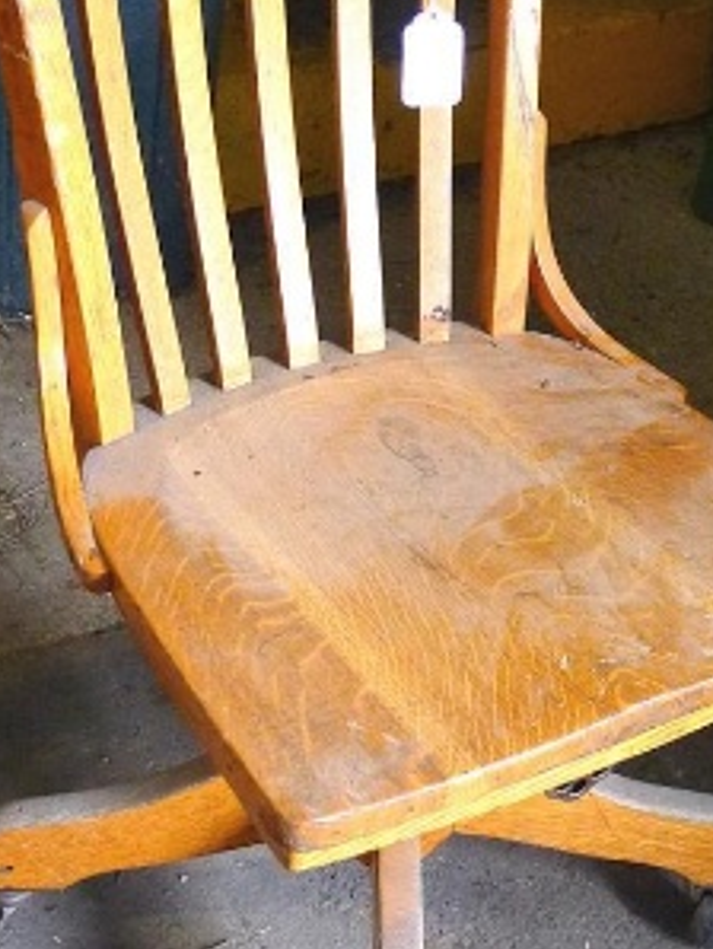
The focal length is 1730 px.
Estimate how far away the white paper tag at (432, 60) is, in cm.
142.7
